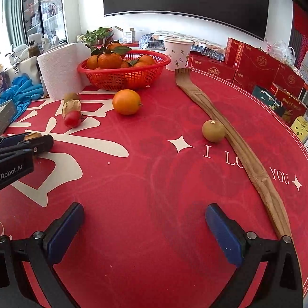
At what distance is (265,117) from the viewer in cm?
22.9

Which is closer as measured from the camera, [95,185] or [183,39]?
[95,185]

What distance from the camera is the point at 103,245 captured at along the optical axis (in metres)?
0.09

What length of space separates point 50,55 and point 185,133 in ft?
0.81

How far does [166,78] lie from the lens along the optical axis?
0.28 m

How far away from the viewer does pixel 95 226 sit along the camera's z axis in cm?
9.9

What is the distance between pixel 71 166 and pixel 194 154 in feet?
0.42

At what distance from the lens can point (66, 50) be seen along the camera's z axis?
0.537 ft

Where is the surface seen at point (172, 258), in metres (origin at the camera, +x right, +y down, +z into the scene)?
(0.015, 0.077, 0.087)

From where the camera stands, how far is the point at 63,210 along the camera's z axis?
4.07 inches

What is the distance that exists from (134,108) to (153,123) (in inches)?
1.18

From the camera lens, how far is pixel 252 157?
0.14 meters

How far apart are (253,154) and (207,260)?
12.9 centimetres

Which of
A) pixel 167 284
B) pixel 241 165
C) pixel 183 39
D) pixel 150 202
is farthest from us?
pixel 183 39

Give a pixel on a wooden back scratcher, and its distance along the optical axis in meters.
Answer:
(233, 142), 0.157 meters

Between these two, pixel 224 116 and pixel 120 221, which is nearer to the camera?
pixel 120 221

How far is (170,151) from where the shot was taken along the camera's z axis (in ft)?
0.50

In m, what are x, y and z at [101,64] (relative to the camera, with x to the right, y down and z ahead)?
(-0.083, -0.149, 0.197)
